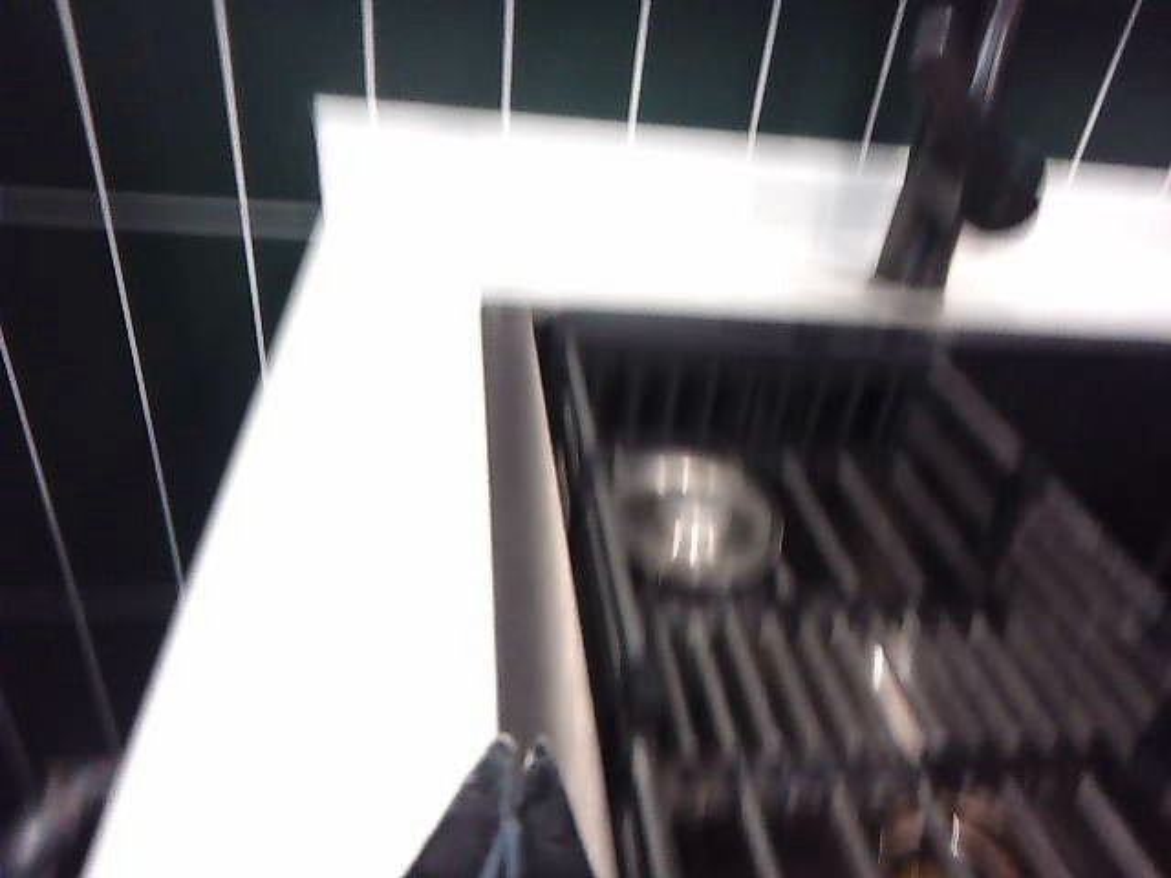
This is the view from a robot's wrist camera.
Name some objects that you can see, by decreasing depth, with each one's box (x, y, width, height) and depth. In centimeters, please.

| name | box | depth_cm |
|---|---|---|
| black faucet | [876, 0, 167, 289] | 40.6 |
| metal bowl | [615, 450, 166, 141] | 37.6 |
| black dish rack | [540, 315, 631, 563] | 36.4 |

